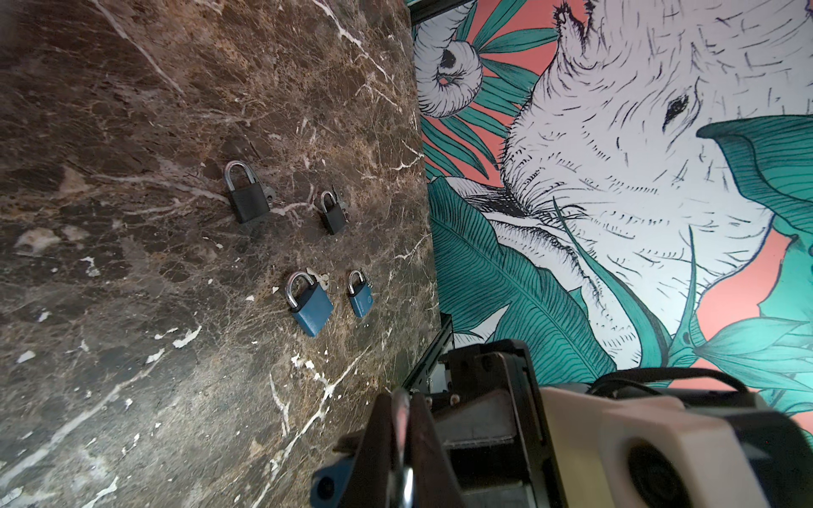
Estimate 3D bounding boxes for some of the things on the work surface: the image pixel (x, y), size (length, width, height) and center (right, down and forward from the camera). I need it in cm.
1. blue padlock: [313, 308]; [5.7, 4.3, 1.7]; [-11.3, 5.2, 32.4] cm

